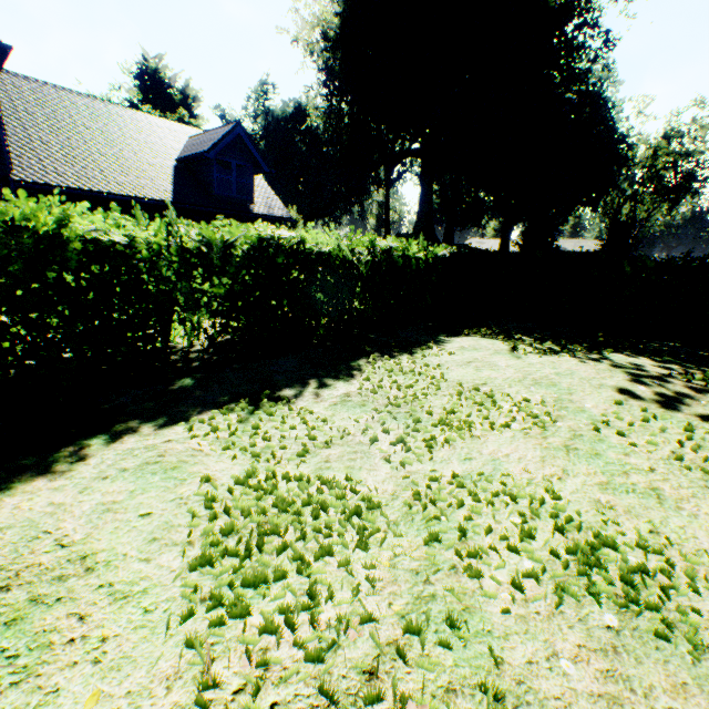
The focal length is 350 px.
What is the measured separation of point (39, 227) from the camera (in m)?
4.04

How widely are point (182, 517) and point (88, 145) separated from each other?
16.3 metres

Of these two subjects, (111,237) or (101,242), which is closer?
(111,237)

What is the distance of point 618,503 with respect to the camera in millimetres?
3234

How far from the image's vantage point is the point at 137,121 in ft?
52.8

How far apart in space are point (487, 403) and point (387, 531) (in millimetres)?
2894

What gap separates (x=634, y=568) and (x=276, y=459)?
3.01 m

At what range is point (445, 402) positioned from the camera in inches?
203

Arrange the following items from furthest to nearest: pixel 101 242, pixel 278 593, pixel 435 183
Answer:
pixel 435 183 > pixel 101 242 > pixel 278 593

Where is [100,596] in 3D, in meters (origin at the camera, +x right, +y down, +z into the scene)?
(-1.44, 1.37, 2.00)

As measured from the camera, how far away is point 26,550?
2262mm

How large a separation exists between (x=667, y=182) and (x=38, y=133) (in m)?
72.3

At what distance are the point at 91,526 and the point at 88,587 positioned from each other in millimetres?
537

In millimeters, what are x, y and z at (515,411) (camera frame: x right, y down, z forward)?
(2222, 786, 4887)

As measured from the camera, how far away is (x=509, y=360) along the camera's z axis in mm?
7219

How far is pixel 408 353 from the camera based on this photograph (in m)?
7.29

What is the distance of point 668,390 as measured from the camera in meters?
5.96

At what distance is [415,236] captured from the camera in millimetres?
33094

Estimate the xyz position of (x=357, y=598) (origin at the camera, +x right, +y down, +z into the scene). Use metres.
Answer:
(0.02, 1.46, 2.12)

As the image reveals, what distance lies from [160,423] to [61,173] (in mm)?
12509

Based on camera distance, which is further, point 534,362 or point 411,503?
point 534,362

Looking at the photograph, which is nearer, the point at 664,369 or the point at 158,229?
the point at 158,229

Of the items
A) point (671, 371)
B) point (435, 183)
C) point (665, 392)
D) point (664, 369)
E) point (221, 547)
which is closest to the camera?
point (221, 547)
